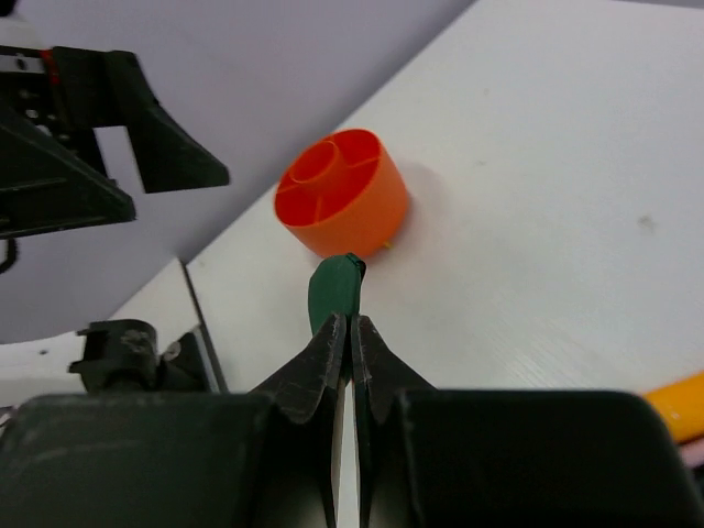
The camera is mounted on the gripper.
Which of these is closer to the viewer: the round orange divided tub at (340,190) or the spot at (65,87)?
the spot at (65,87)
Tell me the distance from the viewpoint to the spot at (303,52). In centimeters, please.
about 68 centimeters
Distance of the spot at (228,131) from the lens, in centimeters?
about 69 centimeters
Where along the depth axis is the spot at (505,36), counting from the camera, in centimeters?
about 63 centimeters
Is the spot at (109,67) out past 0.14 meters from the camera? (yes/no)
yes
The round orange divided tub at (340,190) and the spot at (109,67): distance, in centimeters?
about 25 centimeters
